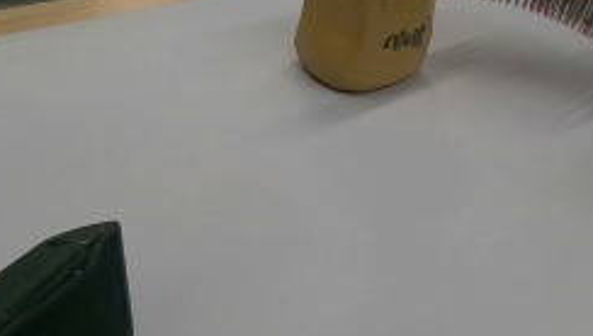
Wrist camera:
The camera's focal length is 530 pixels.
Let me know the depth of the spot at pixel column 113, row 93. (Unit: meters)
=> About 0.308 meters from the camera.
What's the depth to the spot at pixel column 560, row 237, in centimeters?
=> It's roughly 23.2 centimeters from the lens.
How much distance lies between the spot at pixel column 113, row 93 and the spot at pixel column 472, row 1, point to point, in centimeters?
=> 32.4 centimeters
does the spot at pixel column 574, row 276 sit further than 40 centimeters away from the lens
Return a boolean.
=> False
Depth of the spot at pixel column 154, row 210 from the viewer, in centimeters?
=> About 23.3 centimeters.
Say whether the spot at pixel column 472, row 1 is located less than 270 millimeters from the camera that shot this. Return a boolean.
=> False
